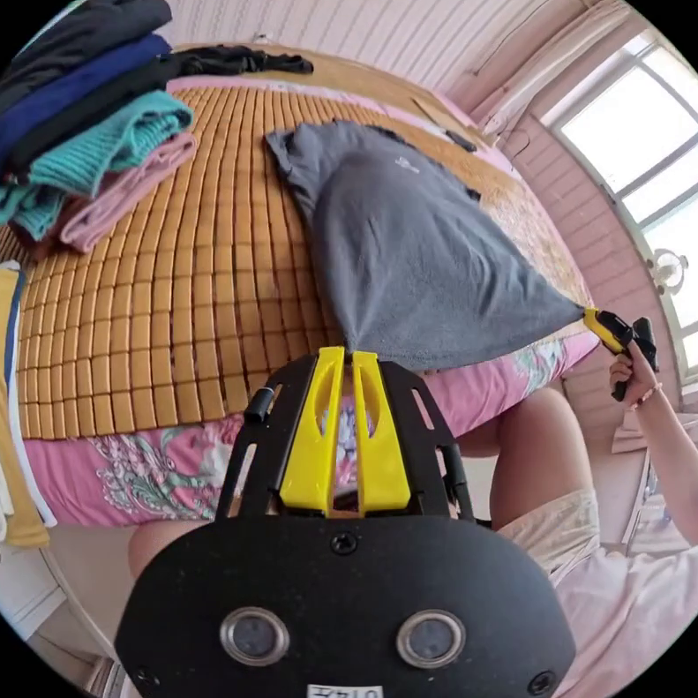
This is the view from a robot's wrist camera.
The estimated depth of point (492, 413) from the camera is 14.2 in.
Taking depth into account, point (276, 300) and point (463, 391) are 10.7 in apart.
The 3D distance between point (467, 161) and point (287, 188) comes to 29.5 in.
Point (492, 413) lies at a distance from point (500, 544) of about 15.0 in.
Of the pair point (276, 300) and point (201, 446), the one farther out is point (276, 300).
